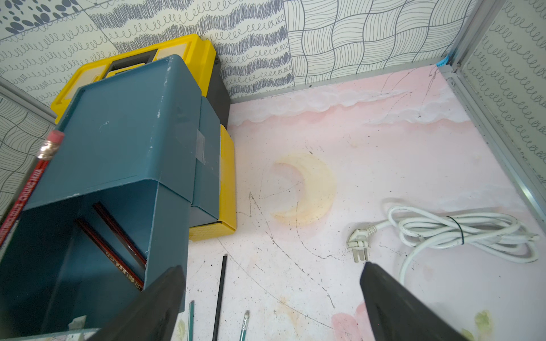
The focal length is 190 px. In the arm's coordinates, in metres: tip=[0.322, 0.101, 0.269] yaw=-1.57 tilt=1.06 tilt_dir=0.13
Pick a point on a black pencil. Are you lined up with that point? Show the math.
Black pencil: at (224, 261)
Going straight down, the gripper lands at: (306, 293)
Gap right in the picture ≈ -0.146 m
Gap up in the picture ≈ 0.047 m
Picture right, in the arm's axes = (cos(yaw), sin(yaw)) = (cos(-1.57), sin(-1.57)) = (0.001, -1.000)
Picture up, in the arm's axes = (-sin(yaw), cos(yaw)) = (1.000, 0.001)
Move = gap right × picture right + gap up × picture up = -0.146 × (0.001, -1.000) + 0.047 × (1.000, 0.001) = (0.047, 0.146) m
New position = tip + move = (0.322, 0.101) + (0.047, 0.146) = (0.369, 0.247) m
Distance to move = √(0.047² + 0.146²) = 0.153 m
Lined up (within 0.02 m)? 0.153 ≥ 0.02, so no
